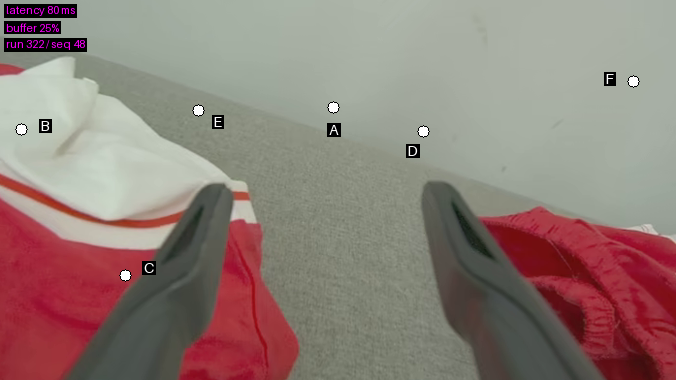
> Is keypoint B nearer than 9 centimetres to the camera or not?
no
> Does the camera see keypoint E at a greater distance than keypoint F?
no
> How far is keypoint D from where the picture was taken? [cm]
67.2 centimetres
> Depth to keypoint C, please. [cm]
15.8 centimetres
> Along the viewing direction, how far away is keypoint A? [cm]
65.3 centimetres
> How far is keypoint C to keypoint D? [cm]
55.9 centimetres
